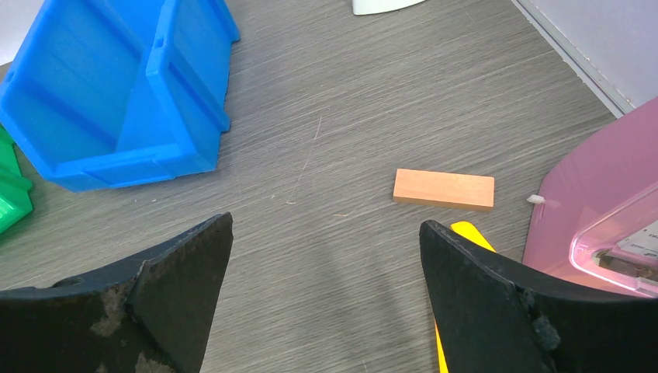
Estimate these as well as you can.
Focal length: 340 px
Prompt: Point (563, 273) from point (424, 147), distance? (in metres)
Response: about 0.147 meters

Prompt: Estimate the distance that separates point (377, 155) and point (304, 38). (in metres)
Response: about 0.186 meters

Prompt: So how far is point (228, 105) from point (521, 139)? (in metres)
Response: about 0.292 meters

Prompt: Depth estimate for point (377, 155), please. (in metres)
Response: about 0.303 meters

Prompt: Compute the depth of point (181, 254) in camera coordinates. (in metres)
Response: about 0.101 meters

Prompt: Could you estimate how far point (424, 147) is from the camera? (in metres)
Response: about 0.297 meters

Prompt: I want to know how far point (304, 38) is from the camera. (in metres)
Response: about 0.392 meters

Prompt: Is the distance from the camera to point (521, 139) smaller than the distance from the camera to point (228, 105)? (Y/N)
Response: Y

